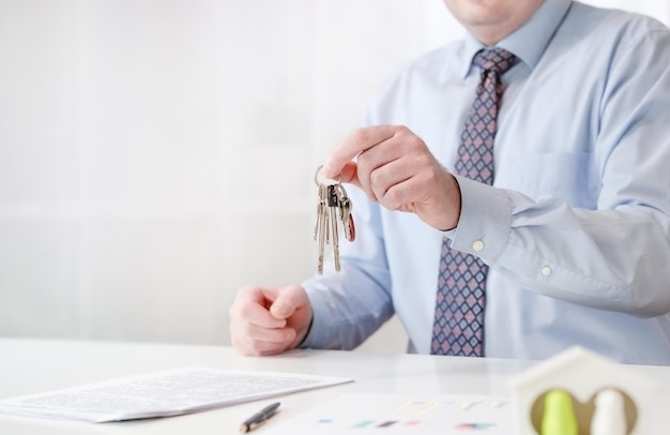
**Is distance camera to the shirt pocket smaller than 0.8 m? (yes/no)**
no

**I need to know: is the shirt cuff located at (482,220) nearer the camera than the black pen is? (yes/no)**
no

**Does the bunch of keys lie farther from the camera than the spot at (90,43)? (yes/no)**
no

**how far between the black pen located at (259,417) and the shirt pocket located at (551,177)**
0.68 m

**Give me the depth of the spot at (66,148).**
2.30 m

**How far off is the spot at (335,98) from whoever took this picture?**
2.14 m

